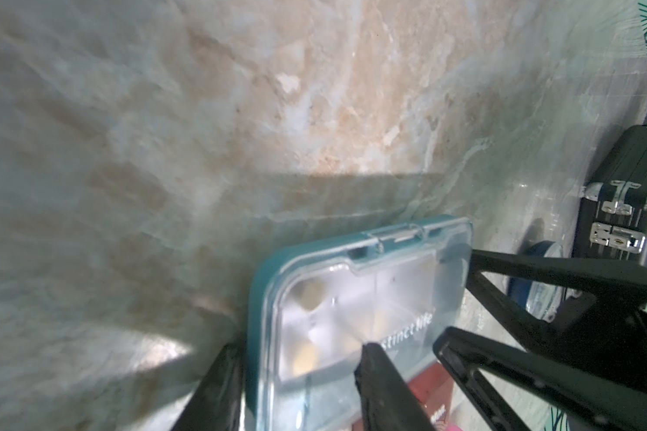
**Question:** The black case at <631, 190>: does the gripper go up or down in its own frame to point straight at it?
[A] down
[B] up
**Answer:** [A]

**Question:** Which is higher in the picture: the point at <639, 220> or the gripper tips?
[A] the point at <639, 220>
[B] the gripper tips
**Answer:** [A]

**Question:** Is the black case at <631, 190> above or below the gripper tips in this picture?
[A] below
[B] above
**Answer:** [B]

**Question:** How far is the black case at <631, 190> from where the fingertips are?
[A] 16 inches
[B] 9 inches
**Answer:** [A]

